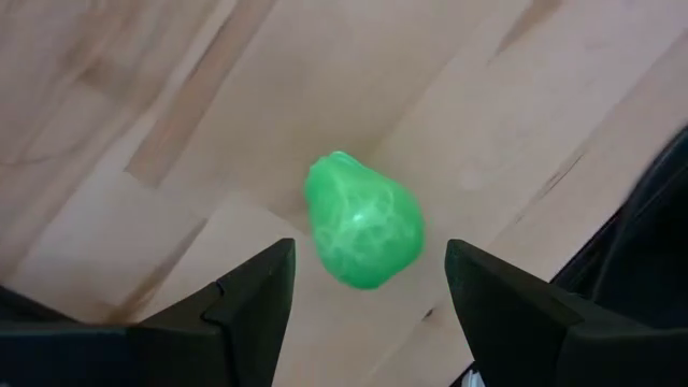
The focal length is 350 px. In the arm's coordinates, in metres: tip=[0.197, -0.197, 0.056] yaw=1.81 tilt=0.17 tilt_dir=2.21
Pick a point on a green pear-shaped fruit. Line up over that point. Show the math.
Green pear-shaped fruit: at (361, 219)
Where the gripper would land: (367, 236)
Offset right in the picture ~ -0.001 m
Offset up in the picture ~ 0.007 m
Picture right, in the arm's axes = (cos(yaw), sin(yaw)) = (cos(1.81), sin(1.81)) = (-0.237, 0.972)
Picture up, in the arm's axes = (-sin(yaw), cos(yaw)) = (-0.972, -0.237)
Move = offset right * picture right + offset up * picture up = -0.001 * (-0.237, 0.972) + 0.007 * (-0.972, -0.237) = (-0.007, -0.003) m
Target = tip + move = (0.197, -0.197) + (-0.007, -0.003) = (0.190, -0.200) m
Length of the move = sqrt((-0.007)**2 + (-0.003)**2) = 0.008 m
Lined up to begin with (within 0.02 m)? 0.008 < 0.02, so yes
